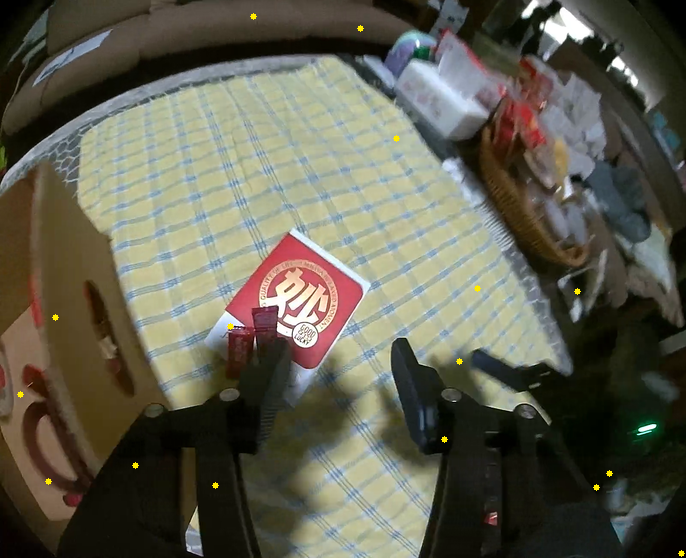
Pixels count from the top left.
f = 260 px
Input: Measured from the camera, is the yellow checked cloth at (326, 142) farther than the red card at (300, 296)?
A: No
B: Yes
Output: B: Yes
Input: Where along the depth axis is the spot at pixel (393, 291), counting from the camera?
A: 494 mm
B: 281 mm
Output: B: 281 mm
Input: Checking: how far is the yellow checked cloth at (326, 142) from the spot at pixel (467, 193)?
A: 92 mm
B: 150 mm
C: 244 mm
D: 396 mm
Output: C: 244 mm
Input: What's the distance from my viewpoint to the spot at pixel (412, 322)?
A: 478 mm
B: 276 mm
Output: B: 276 mm
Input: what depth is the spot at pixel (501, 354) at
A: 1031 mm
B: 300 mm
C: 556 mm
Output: B: 300 mm
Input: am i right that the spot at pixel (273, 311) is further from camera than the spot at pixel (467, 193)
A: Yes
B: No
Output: B: No
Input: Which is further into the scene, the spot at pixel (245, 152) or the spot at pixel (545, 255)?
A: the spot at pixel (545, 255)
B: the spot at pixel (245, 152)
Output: A: the spot at pixel (545, 255)
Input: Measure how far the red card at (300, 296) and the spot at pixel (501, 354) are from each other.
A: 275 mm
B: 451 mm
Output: A: 275 mm
